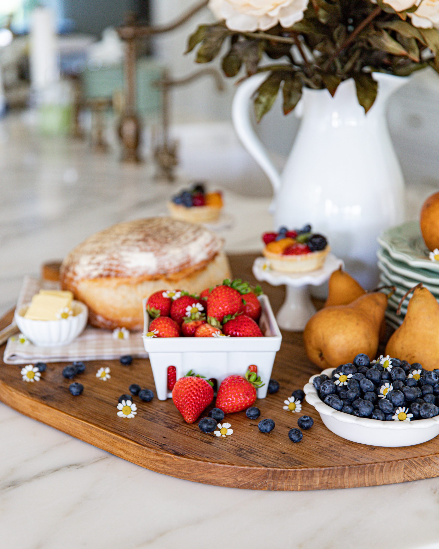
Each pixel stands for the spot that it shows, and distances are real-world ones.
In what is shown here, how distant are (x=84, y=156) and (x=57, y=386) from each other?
1928mm

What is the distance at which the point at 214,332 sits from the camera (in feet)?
2.21

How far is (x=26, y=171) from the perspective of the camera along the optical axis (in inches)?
86.9

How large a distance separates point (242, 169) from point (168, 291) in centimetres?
341

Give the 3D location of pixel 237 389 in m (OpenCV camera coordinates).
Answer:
(0.02, 0.13, 0.65)

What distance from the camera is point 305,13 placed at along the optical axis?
2.62ft

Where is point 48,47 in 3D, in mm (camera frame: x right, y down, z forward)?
(-1200, -1596, 4098)

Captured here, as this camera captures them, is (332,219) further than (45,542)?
Yes

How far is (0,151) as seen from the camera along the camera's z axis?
100 inches

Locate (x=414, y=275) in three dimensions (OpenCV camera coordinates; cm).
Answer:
(26, 0, 78)

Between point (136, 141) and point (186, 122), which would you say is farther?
point (186, 122)

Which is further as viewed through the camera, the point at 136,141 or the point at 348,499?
the point at 136,141

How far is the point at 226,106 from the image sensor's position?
4.27 metres

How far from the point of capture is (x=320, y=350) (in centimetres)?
74

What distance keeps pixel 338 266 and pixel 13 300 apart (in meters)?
0.62

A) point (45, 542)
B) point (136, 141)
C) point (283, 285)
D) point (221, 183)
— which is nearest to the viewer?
point (45, 542)

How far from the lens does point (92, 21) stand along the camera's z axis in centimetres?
577

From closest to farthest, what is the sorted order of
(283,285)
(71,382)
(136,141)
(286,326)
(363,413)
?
(363,413) → (71,382) → (286,326) → (283,285) → (136,141)

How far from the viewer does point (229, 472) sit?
573mm

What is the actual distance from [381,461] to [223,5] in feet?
1.97

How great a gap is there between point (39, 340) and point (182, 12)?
14.0 feet

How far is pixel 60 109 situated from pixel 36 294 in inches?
87.9

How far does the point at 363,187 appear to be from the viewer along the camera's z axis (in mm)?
911
